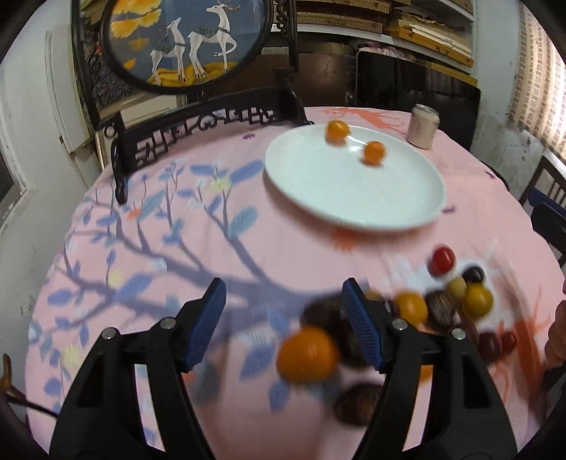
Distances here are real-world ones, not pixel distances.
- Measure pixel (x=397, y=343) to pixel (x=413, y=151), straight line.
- It's about 34.1 cm.
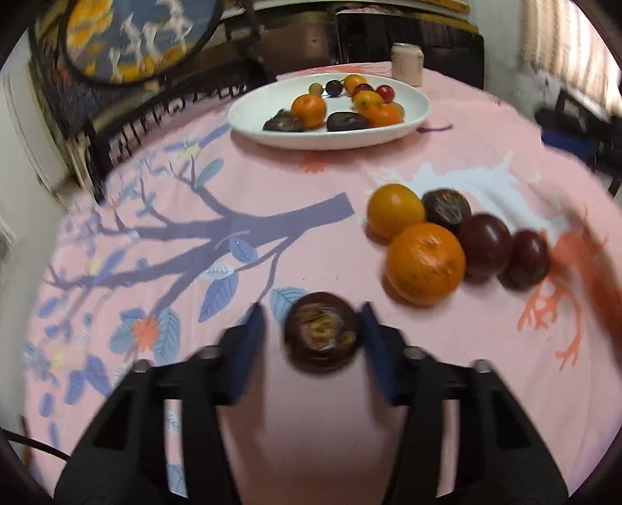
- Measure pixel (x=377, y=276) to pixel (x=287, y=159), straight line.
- It's about 14.6 cm.
